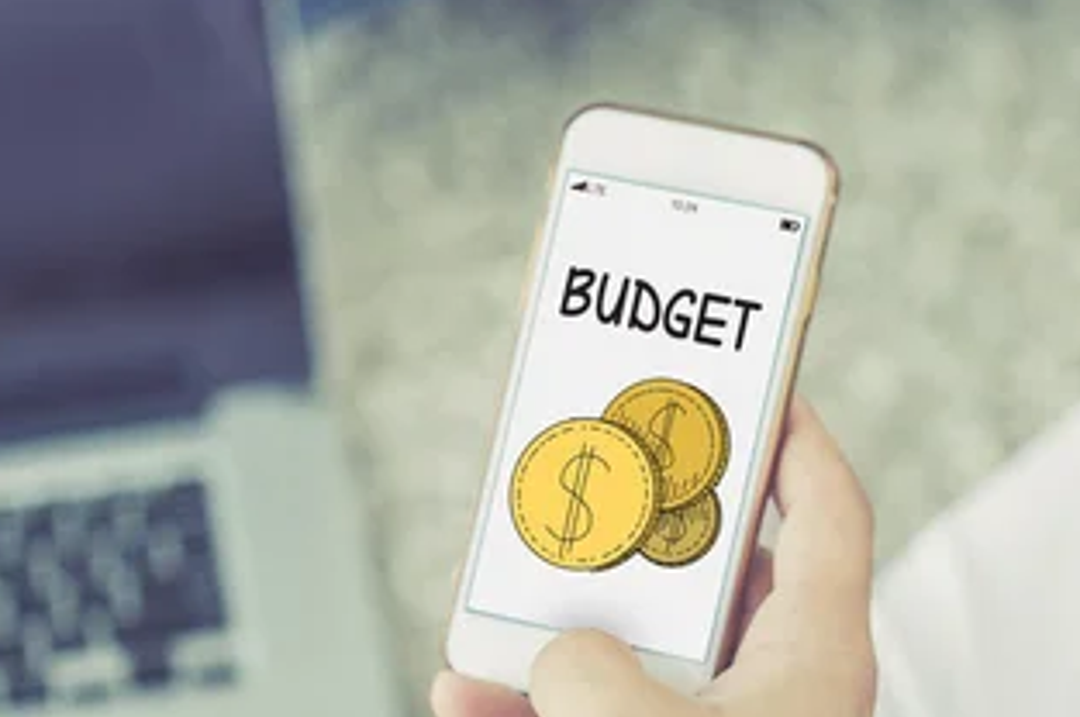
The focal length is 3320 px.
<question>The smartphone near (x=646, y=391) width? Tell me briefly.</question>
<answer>The smartphone near (x=646, y=391) is approximately 64 millimeters in width.</answer>
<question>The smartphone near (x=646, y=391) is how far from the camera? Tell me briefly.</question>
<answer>In this image, the depth of the smartphone near (x=646, y=391) is roughly 771 millimeters.</answer>
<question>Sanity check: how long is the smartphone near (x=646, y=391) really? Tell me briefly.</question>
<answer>At full length, the smartphone near (x=646, y=391) measures close to 137 millimeters.</answer>
